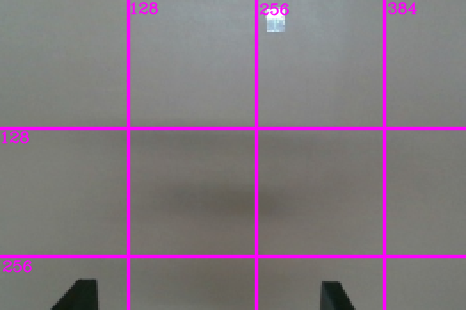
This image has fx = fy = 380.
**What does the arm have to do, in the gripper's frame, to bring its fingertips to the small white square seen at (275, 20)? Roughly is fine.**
7 centimetres right / 20 centimetres up / 36 centimetres forward

